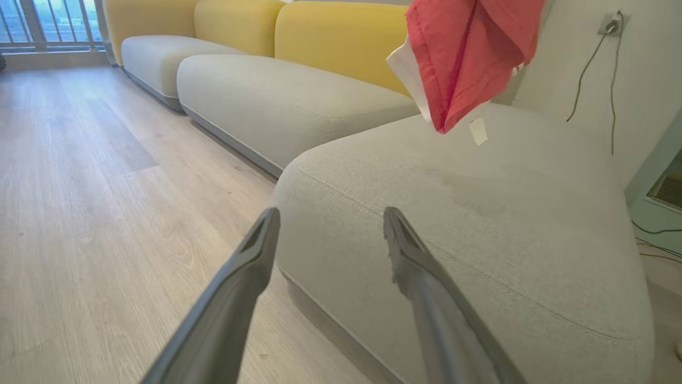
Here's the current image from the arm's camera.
From this vantage point, how far off is pixel (247,219)? Use mm. Roughly is fine. 833 mm.
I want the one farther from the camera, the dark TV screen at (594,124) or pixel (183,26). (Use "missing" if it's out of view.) missing
Depth to pixel (396,102), please. Use mm. Roughly is fine. 958 mm.
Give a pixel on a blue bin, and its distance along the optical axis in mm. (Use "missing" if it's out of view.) missing
